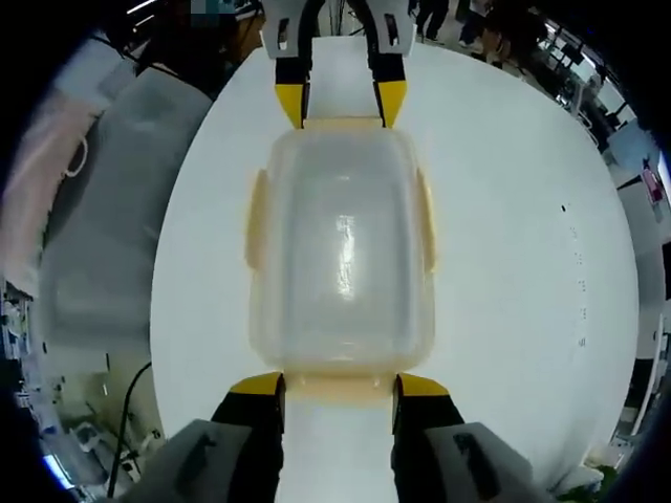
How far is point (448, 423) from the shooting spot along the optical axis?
55 mm

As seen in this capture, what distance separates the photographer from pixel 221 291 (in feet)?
0.652

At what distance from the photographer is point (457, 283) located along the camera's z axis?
188 millimetres

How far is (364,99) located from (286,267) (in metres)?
0.256

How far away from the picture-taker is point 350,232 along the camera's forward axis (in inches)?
7.80

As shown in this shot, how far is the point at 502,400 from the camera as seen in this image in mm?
158

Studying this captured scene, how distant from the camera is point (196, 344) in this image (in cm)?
18.9

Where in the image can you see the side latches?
(254,221)

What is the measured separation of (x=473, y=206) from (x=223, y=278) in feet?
0.897

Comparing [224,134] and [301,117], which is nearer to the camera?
[301,117]

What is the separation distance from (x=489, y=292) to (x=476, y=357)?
6.6cm

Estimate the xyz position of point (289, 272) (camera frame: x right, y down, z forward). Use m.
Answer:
(-0.039, 0.005, 0.182)

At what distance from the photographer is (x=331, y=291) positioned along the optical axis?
190 mm

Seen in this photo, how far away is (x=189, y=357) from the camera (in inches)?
7.31

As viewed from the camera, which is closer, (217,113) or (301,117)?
(301,117)

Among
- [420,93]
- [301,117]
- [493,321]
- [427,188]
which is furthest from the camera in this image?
[420,93]

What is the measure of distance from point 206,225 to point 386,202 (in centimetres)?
19.6

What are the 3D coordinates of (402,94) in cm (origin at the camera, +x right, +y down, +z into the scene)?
(4.8, -12.8, 12.2)
